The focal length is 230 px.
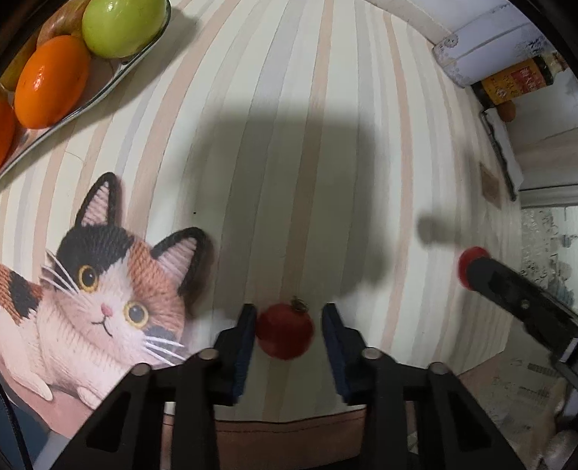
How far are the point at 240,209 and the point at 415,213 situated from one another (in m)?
0.132

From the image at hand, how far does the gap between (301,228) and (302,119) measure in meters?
0.072

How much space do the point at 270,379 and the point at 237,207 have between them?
0.107 metres

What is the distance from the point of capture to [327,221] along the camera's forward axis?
0.462ft

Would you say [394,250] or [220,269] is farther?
[394,250]

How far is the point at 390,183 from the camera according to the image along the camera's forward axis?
0.157 metres

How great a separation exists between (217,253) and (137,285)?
1.99 inches

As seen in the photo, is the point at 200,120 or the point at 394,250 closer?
the point at 200,120

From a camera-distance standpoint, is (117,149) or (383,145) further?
(383,145)

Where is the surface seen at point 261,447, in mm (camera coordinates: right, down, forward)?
(-21, 161, 121)

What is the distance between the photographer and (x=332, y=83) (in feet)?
0.483

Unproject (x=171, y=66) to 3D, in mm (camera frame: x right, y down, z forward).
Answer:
(-80, -118, 114)

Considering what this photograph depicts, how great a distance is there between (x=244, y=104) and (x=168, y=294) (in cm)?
12.2

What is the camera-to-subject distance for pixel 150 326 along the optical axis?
0.353 feet

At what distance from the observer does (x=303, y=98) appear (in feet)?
0.458

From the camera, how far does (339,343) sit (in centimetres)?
8.4

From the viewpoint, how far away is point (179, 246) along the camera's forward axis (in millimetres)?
116

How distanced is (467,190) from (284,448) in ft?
0.991

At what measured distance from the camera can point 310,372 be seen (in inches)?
5.27

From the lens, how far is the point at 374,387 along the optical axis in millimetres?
58

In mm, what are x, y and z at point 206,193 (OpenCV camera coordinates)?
(-45, -23, 121)
